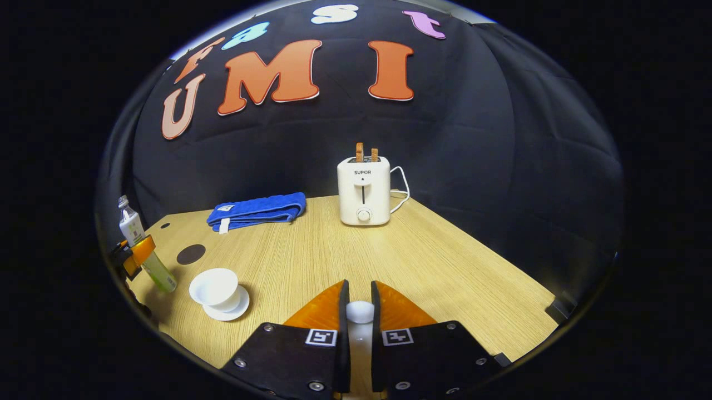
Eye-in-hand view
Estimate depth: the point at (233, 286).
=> 161 millimetres
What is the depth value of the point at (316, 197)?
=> 695 millimetres
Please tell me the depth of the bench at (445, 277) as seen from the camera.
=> 244 millimetres
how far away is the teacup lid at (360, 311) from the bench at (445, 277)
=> 210 millimetres
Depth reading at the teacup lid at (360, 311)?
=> 99 millimetres
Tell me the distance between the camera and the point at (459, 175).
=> 676 millimetres
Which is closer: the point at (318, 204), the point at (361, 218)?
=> the point at (361, 218)
